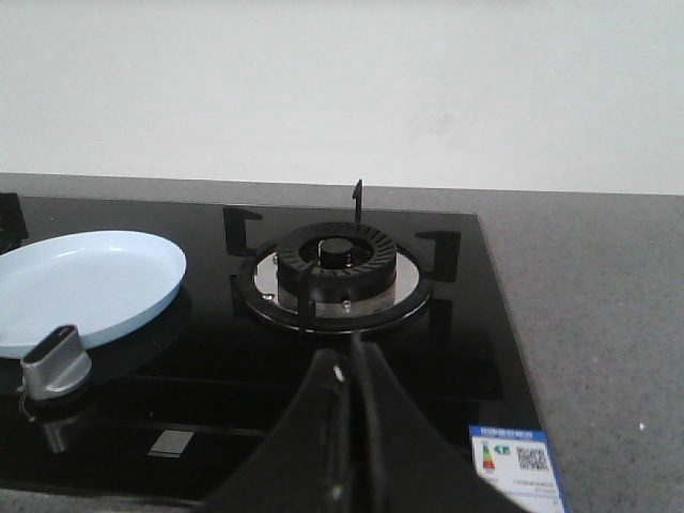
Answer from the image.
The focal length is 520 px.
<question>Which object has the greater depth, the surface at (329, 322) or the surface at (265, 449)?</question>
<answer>the surface at (329, 322)</answer>
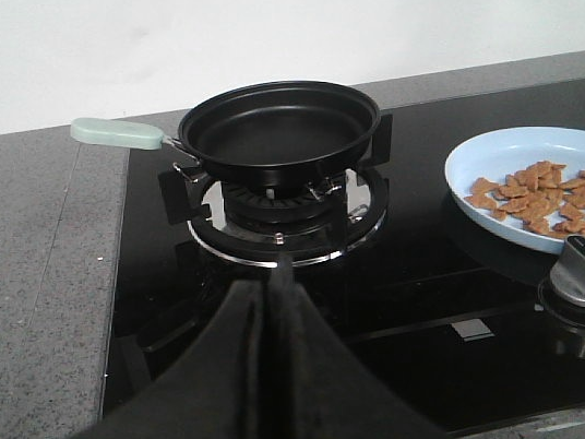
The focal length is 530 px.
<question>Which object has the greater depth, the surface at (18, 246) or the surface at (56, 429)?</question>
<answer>the surface at (18, 246)</answer>
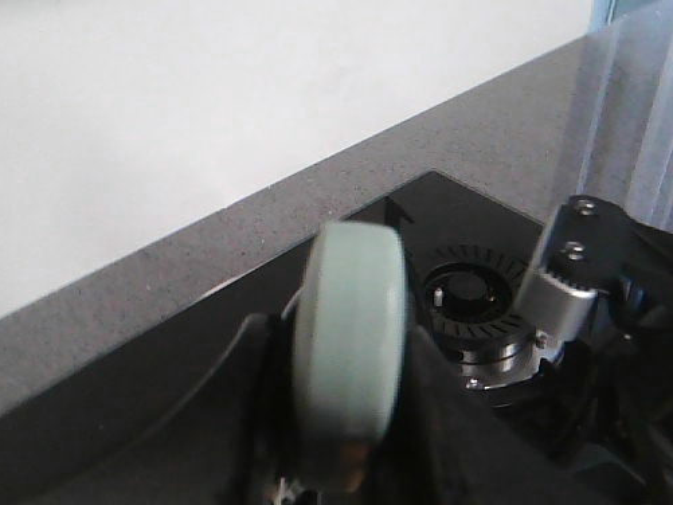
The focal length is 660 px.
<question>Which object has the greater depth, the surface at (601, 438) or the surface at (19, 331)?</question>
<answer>the surface at (19, 331)</answer>
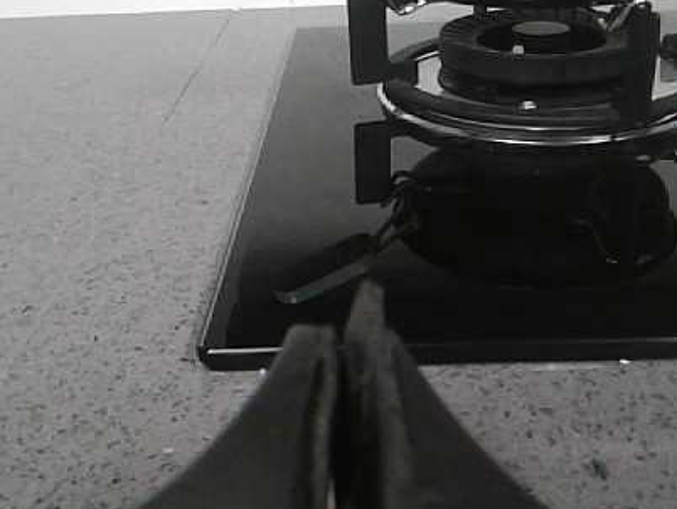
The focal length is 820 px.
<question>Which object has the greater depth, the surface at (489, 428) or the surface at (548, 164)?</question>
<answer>the surface at (548, 164)</answer>
